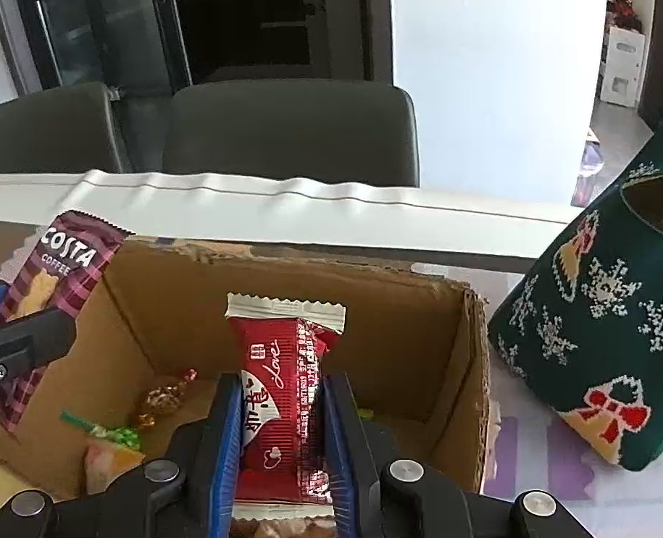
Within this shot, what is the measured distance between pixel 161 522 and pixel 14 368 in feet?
0.269

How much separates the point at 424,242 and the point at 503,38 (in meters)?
0.881

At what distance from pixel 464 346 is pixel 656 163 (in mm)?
161

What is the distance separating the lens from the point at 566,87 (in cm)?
106.3

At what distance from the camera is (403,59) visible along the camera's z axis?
1.129 m

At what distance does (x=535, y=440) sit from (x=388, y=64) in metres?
1.102

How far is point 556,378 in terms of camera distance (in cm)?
26.9

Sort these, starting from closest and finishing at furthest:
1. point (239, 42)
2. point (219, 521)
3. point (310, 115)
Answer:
point (219, 521) < point (310, 115) < point (239, 42)

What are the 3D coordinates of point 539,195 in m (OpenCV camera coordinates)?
(0.674, -0.233, 1.317)

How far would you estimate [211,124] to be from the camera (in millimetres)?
599

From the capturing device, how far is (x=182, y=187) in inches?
22.98

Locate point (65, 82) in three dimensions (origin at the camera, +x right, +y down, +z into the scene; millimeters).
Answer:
(-1115, -805, 1540)

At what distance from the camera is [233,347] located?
0.283 meters

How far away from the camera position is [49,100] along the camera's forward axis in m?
0.709

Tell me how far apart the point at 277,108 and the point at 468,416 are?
505mm

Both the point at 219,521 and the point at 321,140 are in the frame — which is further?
the point at 321,140

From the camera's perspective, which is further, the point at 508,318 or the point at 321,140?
the point at 321,140

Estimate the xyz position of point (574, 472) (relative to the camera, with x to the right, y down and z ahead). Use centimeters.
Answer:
(18.3, 14.7, 26.9)

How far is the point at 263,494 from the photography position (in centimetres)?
9.8

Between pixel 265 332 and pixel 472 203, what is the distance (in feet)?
1.514

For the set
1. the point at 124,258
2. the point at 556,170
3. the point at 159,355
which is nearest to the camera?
the point at 124,258

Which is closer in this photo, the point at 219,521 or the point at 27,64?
the point at 219,521

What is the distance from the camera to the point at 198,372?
0.322 meters
